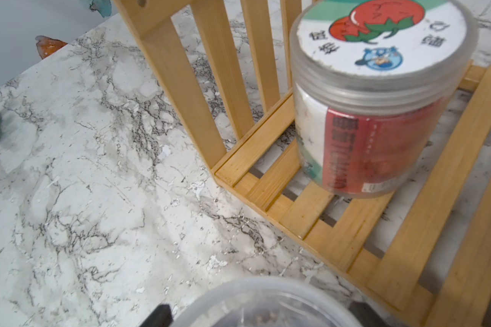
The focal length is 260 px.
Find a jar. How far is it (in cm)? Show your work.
Position in the image: (384, 43)
Opposite edges: (289, 40), (438, 120)
Span in the image = sqrt((438 - 289)^2 + (120 - 40)^2) = 169 px
True span ≈ 8.1 cm
Depth = focal length * true span / span in the image = 260 * 8.1 / 169 = 12.5 cm
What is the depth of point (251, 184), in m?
0.195
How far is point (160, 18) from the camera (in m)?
0.121
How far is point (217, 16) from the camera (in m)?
0.148
